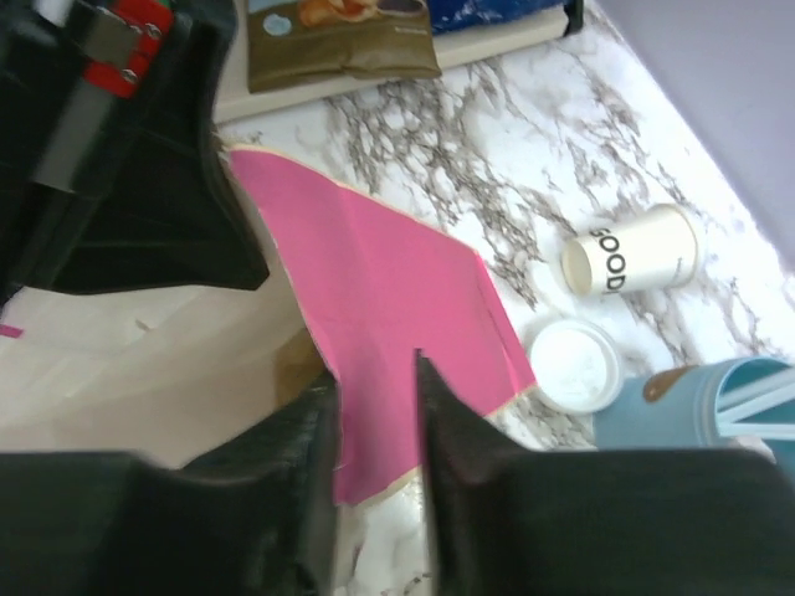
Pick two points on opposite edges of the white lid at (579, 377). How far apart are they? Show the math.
Real size ≈ 9.2 cm
Opposite edges: (564, 320), (589, 412)
Size in pixels = √((589 − 564)² + (412 − 320)²) = 95 px
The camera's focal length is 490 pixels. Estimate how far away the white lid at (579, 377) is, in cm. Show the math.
Depth = focal length × real size ÷ size in pixels = 490 × 9.2 ÷ 95 = 47.5 cm
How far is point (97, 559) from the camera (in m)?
0.03
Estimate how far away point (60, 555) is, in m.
0.03
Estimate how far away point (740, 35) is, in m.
0.53
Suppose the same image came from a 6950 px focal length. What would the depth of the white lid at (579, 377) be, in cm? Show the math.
Depth = focal length × real size ÷ size in pixels = 6950 × 9.2 ÷ 95 = 673.1 cm
